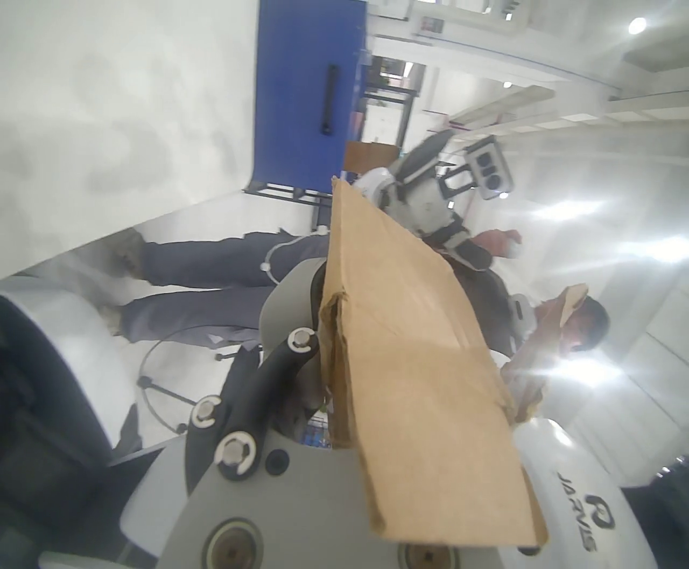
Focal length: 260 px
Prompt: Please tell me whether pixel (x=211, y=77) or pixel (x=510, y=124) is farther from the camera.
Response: Pixel (x=510, y=124)

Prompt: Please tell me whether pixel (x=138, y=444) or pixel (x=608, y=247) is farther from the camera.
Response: Pixel (x=608, y=247)

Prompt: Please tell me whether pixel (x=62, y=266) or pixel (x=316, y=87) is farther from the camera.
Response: Pixel (x=62, y=266)

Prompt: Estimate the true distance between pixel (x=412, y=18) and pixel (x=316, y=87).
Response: 590 cm

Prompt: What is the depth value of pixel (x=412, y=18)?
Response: 430 cm

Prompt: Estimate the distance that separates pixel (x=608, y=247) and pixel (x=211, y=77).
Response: 604 cm

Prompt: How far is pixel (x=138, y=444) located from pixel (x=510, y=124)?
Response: 766 cm

